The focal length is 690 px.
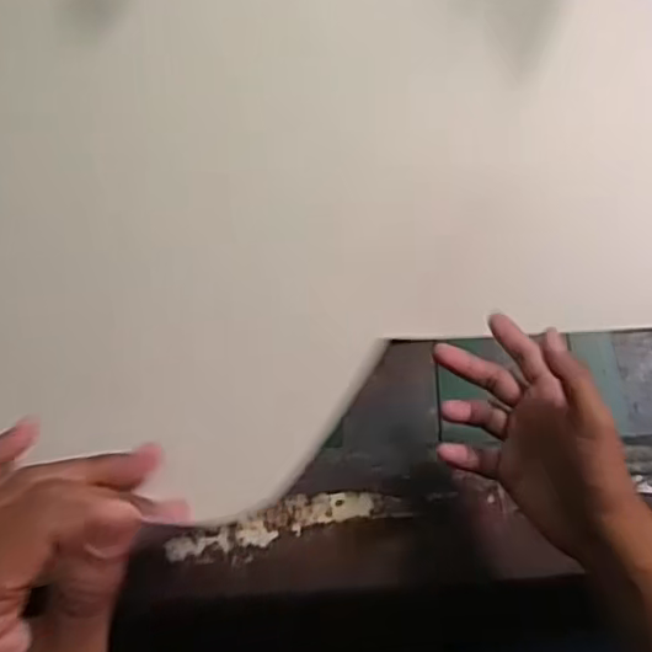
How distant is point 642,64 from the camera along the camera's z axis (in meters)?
0.716

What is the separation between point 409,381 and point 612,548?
0.745 ft

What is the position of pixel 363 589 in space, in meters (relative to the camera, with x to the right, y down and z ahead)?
(0.037, 0.195, 0.584)

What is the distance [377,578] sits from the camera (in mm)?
582

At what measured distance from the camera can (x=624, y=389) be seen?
603 mm

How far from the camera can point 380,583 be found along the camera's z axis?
0.582 meters

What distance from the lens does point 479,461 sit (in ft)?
1.616

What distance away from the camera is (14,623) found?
28.3 cm

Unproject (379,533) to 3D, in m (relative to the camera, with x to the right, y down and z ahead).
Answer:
(0.049, 0.153, 0.580)

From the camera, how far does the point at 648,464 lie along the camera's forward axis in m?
0.562

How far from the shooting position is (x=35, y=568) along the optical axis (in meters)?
0.283

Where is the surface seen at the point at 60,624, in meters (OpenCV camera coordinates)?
(-0.085, 0.095, 0.274)

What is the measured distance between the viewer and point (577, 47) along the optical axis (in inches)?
29.18
